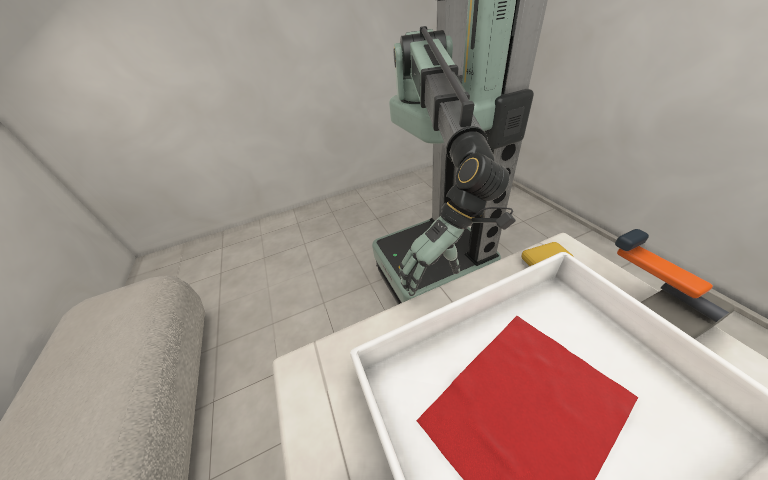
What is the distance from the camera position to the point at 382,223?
212.0cm

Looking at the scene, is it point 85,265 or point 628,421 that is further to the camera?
point 85,265

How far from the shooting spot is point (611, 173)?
163.5 cm

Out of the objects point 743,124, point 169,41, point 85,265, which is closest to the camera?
point 743,124

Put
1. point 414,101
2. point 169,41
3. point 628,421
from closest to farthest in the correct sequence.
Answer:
point 628,421, point 414,101, point 169,41

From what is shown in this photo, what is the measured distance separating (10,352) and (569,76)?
3139 mm

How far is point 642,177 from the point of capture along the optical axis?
4.914 feet

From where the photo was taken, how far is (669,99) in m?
1.292

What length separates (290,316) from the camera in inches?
61.08

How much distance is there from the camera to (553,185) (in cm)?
202.6

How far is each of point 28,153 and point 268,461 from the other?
84.62 inches

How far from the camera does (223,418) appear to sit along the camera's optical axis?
1.184 metres

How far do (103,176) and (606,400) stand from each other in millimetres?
2639

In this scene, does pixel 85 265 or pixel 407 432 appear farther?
pixel 85 265

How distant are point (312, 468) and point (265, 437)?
938 mm

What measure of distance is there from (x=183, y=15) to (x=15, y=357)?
72.37 inches

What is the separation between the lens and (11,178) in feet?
4.598

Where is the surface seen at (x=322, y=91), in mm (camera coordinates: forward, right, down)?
(1989, -453, -1095)

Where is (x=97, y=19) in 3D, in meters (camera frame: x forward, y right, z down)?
(1.389, -1.475, -1.135)

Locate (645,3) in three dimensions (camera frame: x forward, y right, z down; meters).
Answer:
(1.256, 1.218, -1.101)

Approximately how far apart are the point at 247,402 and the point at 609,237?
2.247m

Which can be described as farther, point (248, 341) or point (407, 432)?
point (248, 341)

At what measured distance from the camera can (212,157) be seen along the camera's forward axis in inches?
76.64
